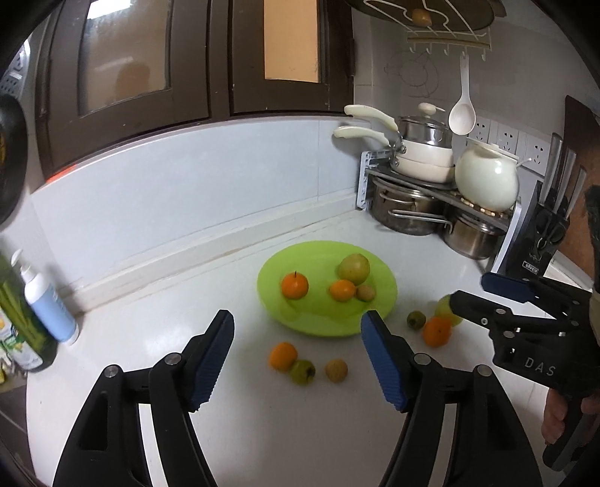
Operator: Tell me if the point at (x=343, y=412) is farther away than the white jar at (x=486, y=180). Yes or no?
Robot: no
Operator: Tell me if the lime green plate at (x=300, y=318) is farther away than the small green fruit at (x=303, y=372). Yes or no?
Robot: yes
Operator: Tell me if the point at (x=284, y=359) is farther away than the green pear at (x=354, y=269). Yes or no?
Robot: no
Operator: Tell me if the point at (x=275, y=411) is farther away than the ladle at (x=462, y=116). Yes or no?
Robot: no
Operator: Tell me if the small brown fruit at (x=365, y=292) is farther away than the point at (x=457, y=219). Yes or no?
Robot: no
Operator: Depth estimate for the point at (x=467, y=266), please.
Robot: The depth is 40.1 centimetres.
